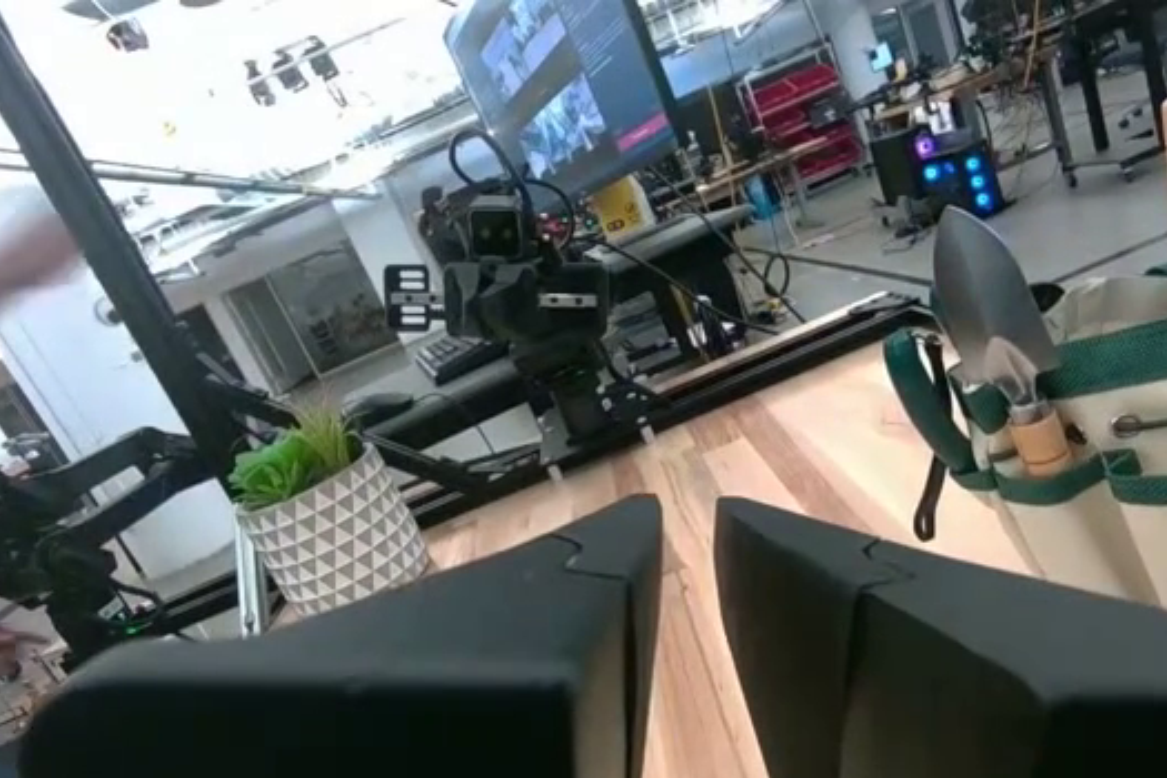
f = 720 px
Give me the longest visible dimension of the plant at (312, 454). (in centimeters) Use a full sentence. The estimated length of the plant at (312, 454) is 10.6 centimeters.
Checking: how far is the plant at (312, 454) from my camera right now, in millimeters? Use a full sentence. The plant at (312, 454) lies at roughly 641 millimeters from the camera.
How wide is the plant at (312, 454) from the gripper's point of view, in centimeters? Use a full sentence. A gripper closing on the plant at (312, 454) needs an opening of about 5.3 centimeters.
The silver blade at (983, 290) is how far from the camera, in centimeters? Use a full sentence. The distance between the lens and the silver blade at (983, 290) is 26.3 centimeters.
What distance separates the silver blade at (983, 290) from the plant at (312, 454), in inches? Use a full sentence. The direct distance between the silver blade at (983, 290) and the plant at (312, 454) works out to 22.2 inches.
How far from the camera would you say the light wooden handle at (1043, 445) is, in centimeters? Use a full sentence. Along the camera's viewing axis, the light wooden handle at (1043, 445) is 26.5 centimeters out.
